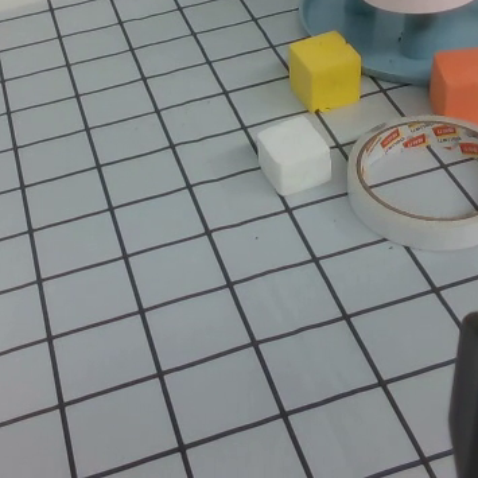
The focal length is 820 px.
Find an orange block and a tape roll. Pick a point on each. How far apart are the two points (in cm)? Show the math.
Orange block: pixel (469, 86), depth ≈ 47.5 cm
Tape roll: pixel (422, 232), depth ≈ 42.1 cm
Gap in the image plane ≈ 9.0 cm
Depth gap = 47.5 − 42.1 = 5.4 cm
Straight-line distance = √(gap in the image plane² + depth gap²) = √(9.0² + 5.4²) = 10.5 cm
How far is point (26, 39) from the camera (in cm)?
61.2
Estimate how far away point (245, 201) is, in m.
0.464
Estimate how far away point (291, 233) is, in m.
0.443
